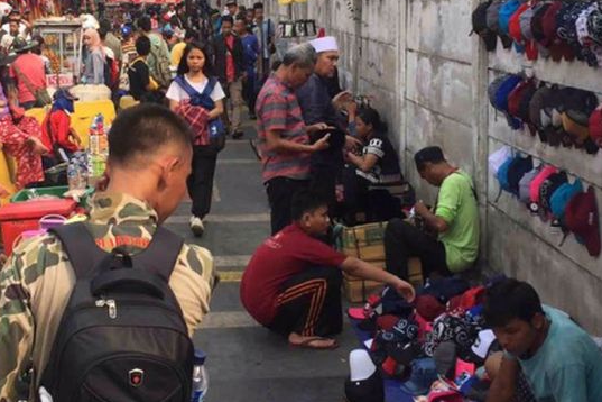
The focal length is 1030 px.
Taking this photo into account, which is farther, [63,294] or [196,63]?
[196,63]

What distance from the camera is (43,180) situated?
10.6 meters

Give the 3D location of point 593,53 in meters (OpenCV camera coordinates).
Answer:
(1.67, -0.85, 5.97)

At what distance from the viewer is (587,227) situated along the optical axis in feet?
20.0

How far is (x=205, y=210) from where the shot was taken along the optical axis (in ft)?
34.0

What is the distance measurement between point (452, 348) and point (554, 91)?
174cm

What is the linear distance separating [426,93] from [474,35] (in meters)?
1.87

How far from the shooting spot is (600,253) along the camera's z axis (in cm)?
606

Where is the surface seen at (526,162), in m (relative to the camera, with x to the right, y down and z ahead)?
(1.55, -0.27, 7.24)

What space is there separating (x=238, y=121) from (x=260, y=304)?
1080 cm

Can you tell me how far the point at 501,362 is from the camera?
5.13 meters

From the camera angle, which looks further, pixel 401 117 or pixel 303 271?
pixel 401 117

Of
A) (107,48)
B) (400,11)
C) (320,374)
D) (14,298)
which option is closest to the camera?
(14,298)

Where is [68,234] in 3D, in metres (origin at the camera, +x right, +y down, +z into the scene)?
(-0.64, 0.09, 2.83)

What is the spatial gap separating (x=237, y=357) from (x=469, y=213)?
2213 mm

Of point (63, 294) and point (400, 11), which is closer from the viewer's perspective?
point (63, 294)

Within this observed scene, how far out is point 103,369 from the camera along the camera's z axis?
251 cm

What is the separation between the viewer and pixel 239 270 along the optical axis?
9220 mm

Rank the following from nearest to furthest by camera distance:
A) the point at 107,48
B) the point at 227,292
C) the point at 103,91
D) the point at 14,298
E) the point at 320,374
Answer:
1. the point at 14,298
2. the point at 320,374
3. the point at 227,292
4. the point at 103,91
5. the point at 107,48

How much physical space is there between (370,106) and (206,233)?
2.69 m

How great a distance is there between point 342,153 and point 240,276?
1.77 m

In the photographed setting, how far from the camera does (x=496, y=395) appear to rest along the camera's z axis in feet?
17.0

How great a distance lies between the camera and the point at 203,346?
24.4 ft
